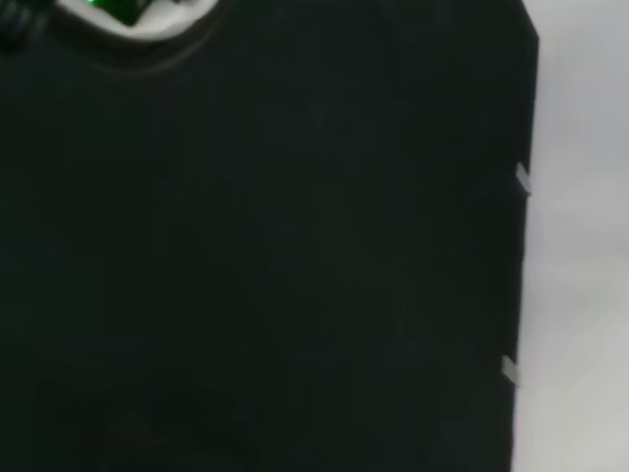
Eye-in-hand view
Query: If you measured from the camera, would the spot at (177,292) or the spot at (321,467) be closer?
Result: spot at (177,292)
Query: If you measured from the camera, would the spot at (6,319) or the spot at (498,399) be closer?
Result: spot at (6,319)
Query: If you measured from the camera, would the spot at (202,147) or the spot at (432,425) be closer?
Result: spot at (202,147)
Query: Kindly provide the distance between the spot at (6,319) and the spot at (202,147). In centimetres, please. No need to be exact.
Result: 16
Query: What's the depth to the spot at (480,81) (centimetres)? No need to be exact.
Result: 86
